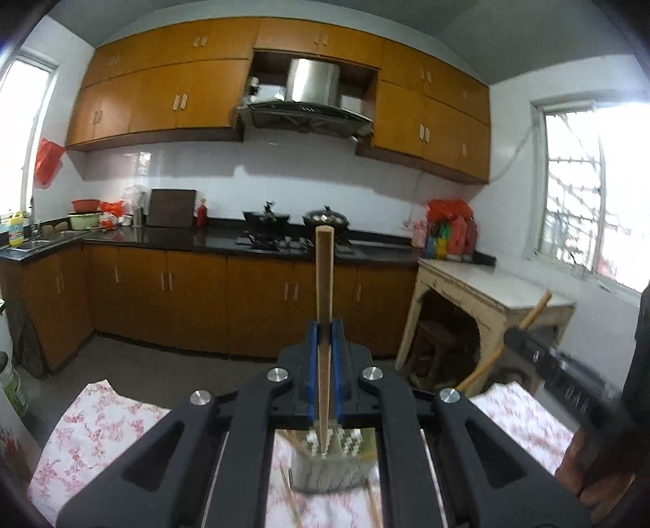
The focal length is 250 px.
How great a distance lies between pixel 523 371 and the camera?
1.189m

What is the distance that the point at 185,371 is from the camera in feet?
4.174

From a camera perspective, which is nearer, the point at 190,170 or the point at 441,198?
the point at 190,170

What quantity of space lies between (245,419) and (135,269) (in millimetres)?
1617

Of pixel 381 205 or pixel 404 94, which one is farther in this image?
pixel 381 205

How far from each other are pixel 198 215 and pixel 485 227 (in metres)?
2.330

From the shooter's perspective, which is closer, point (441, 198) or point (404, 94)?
point (404, 94)

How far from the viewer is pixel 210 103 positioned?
4.024 feet

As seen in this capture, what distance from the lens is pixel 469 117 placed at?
1.545m

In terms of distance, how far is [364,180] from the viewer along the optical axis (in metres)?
1.915

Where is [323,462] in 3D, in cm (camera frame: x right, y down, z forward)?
(0.0, 25.4, 24.8)

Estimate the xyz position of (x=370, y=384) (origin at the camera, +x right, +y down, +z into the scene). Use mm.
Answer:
(16, 41, 78)

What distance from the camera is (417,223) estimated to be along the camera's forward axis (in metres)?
2.017

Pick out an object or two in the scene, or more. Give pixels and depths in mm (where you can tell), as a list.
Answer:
- pale green perforated utensil holder [331,467]: 254 mm
- wooden chopstick [324,293]
- floral tablecloth [98,427]

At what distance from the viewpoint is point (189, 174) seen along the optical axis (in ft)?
5.422

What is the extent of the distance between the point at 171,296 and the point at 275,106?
4.275ft

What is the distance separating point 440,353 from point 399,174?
57.55 inches

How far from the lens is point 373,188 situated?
1943 mm
